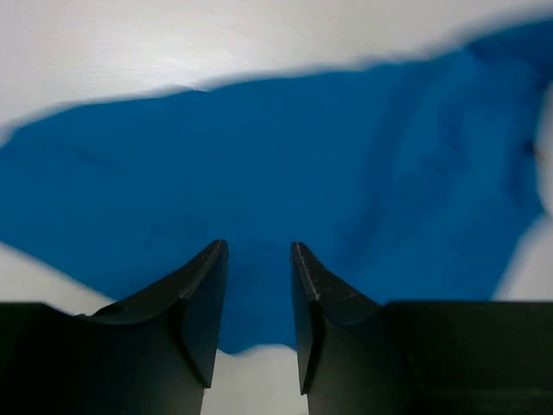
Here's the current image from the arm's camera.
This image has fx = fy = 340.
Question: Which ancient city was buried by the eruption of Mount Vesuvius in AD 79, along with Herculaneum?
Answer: Pompeii

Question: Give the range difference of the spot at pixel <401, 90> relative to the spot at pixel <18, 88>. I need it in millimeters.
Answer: 83

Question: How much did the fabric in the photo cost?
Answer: The photo can't tell us that.

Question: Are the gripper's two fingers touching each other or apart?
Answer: Apart

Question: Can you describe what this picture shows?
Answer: A blurry piece of blue cloth lies on a pale surface, with two black gripper fingers in the foreground.

